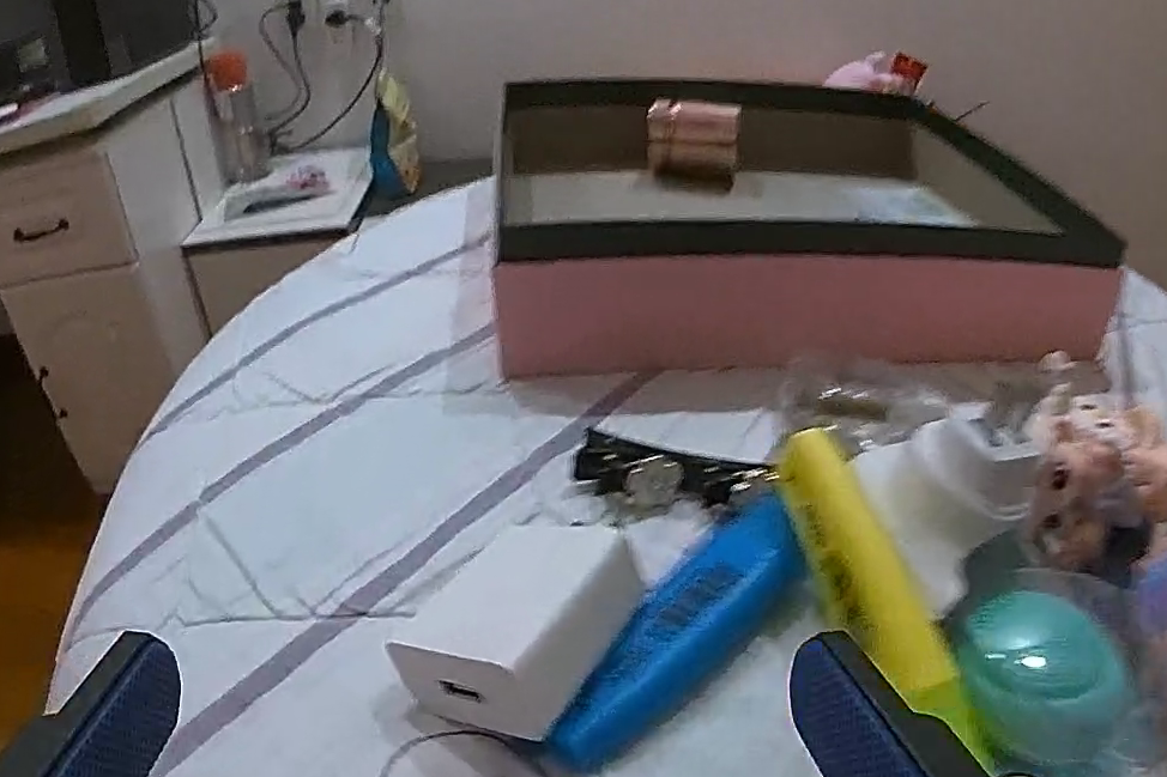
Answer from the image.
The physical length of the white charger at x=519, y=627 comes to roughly 0.057 meters.
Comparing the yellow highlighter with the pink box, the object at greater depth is the pink box.
